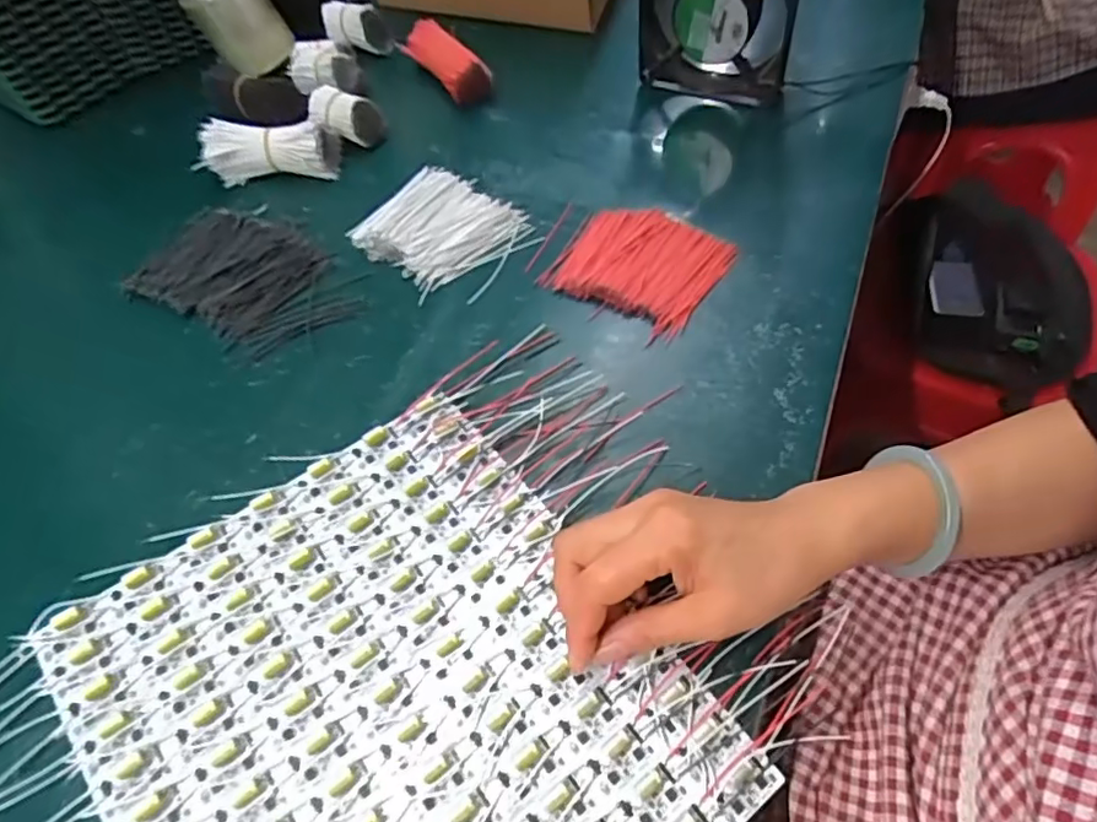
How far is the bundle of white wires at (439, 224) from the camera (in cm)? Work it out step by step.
Endpoints: (423, 297), (521, 210)
Real span ≈ 9.5 cm
Span in the image = sqrt((521 - 423)^2 + (297 - 210)^2) = 131 px
Focal length ≈ 680 px
Distance from the camera = focal length * real span / span in the image = 680 * 9.5 / 131 = 49.3 cm
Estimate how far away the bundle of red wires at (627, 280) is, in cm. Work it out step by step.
Endpoints: (575, 234), (708, 295)
Real span ≈ 10.0 cm
Span in the image = sqrt((708 - 575)^2 + (295 - 234)^2) = 146 px
Distance from the camera = focal length * real span / span in the image = 680 * 10.0 / 146 = 46.6 cm
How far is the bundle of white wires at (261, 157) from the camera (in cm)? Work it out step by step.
Endpoints: (199, 153), (341, 153)
Real span ≈ 10.8 cm
Span in the image = 341 - 199 = 142 px
Distance from the camera = focal length * real span / span in the image = 680 * 10.8 / 142 = 51.7 cm
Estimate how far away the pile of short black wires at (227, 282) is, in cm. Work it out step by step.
Endpoints: (123, 283), (358, 306)
Real span ≈ 16.2 cm
Span in the image = sqrt((358 - 123)^2 + (306 - 283)^2) = 236 px
Distance from the camera = focal length * real span / span in the image = 680 * 16.2 / 236 = 46.7 cm
